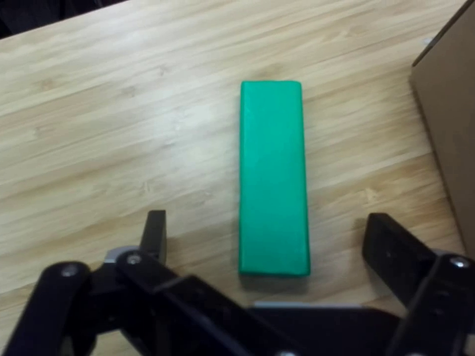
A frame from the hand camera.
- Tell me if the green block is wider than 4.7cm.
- no
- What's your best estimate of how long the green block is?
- 8.9cm
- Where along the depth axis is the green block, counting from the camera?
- 16.0cm
